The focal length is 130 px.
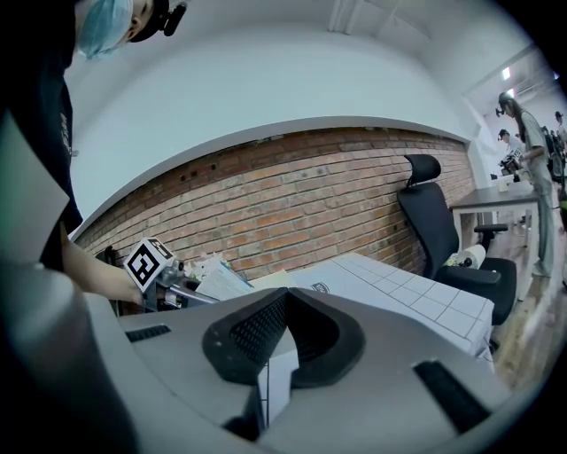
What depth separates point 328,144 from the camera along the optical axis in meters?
0.67

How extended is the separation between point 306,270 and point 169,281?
538 mm

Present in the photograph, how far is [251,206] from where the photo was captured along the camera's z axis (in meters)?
0.65

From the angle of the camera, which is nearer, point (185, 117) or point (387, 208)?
point (185, 117)

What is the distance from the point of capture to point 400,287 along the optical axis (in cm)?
26.9

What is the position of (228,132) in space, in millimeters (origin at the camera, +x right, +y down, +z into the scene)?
(-253, -410, 505)

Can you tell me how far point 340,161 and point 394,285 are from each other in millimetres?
645

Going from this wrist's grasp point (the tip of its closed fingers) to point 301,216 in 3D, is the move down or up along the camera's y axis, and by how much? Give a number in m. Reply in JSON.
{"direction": "up", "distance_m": 0.090}

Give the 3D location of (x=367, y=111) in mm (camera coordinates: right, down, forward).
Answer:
(463, -634, 546)

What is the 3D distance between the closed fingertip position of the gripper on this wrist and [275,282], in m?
0.31

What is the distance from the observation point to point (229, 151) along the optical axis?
644mm

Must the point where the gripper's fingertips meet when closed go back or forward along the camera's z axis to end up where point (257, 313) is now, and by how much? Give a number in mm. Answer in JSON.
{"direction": "back", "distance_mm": 42}

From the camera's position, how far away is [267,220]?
0.65m

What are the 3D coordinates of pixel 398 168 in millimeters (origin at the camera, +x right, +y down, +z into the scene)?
(760, -370, 700)

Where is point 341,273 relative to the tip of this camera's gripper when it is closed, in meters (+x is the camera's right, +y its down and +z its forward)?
(0.226, 0.138, 0.371)

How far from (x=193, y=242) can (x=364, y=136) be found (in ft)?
3.91

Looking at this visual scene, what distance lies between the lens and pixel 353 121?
1.909ft

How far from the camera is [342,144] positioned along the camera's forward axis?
67.8cm

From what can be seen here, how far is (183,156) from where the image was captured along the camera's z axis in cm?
53.0

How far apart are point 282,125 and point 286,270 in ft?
2.32

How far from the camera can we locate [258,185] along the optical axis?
2.135 ft

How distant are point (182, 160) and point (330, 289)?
881mm

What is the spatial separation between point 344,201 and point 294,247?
14.08 inches
